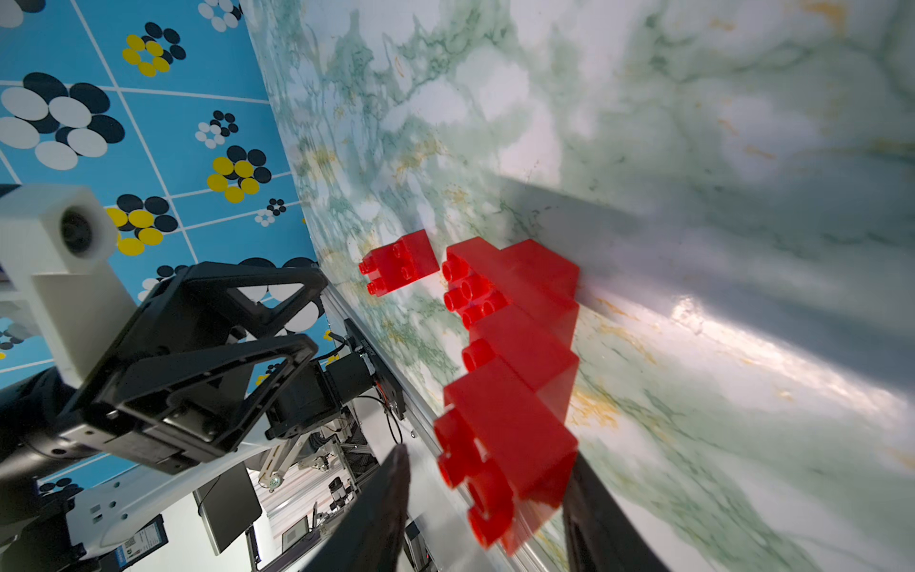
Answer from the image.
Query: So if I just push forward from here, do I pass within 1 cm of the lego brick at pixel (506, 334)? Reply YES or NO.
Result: NO
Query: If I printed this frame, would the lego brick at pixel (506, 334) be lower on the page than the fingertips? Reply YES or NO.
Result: NO
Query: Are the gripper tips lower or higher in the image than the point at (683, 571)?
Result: higher
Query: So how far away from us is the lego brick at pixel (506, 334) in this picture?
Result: 9.9 cm
